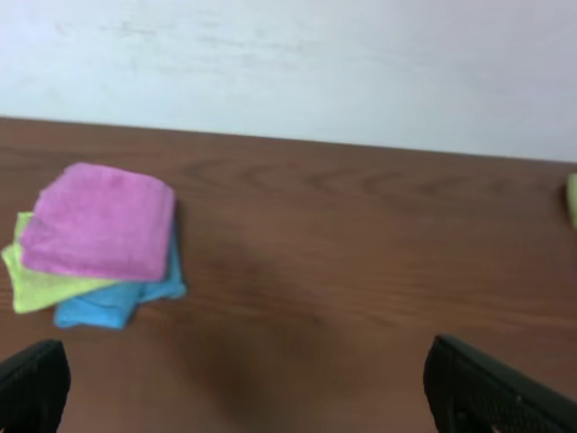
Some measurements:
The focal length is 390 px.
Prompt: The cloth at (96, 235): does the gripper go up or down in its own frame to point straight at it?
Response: down

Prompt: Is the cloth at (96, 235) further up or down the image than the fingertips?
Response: up

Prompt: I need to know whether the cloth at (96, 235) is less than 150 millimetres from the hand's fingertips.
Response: no

